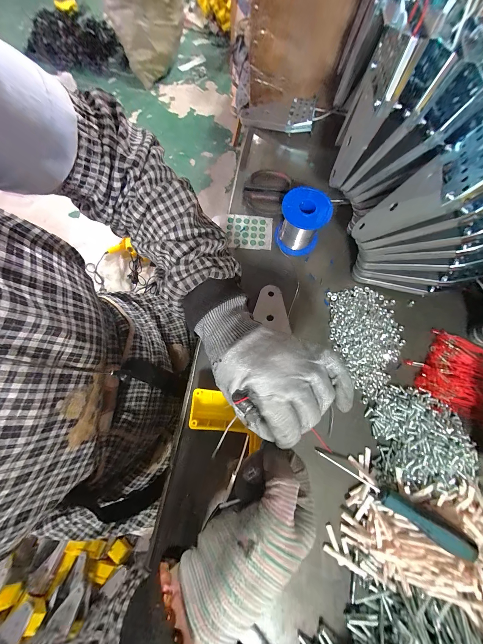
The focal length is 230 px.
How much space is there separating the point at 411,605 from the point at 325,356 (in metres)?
0.264

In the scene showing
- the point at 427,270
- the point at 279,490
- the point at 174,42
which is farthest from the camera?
the point at 174,42

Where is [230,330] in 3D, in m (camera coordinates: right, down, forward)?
(-0.010, 0.008, 0.200)

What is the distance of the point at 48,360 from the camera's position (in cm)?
16.8

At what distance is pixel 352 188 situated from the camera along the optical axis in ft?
0.918

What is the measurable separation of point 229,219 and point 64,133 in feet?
0.728

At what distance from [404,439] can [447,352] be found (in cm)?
13.3

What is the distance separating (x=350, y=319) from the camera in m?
0.305

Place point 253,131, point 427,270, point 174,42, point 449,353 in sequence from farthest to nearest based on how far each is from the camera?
point 174,42
point 253,131
point 449,353
point 427,270

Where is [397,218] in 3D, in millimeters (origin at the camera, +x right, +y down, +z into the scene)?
(160, -106, 231)

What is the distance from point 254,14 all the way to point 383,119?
0.346m

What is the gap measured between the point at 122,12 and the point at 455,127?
2506 mm

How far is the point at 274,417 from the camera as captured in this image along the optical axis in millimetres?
163

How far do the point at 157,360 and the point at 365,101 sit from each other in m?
0.413

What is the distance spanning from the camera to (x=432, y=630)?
215mm

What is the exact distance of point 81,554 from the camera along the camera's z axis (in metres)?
0.787

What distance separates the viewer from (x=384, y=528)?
241 mm

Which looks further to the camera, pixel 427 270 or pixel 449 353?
pixel 449 353

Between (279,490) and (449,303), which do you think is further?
(449,303)

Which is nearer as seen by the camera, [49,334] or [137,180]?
[49,334]

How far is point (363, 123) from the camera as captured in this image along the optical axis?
0.733ft

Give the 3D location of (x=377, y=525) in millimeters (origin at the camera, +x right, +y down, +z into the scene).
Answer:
(145, 218, 242)

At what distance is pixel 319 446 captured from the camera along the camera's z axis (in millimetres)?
274
